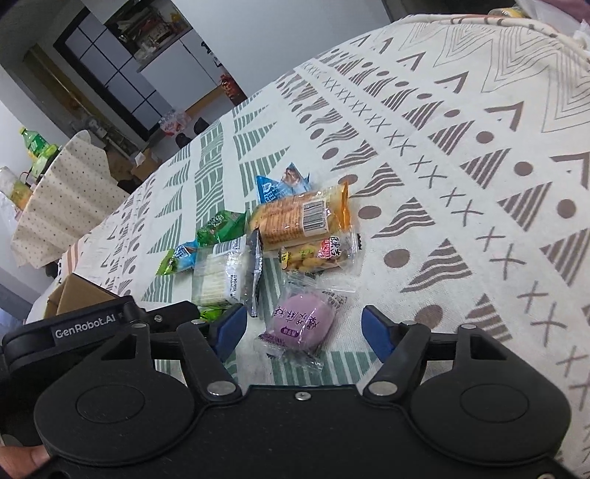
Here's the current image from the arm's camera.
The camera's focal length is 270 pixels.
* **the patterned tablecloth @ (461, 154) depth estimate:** 18.1 centimeters
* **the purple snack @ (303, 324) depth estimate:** 15.1 centimeters
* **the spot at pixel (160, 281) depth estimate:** 29.3 centimeters
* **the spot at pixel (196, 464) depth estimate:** 3.3 centimeters
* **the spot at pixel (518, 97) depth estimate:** 16.7 centimeters
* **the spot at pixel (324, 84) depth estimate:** 34.5 centimeters
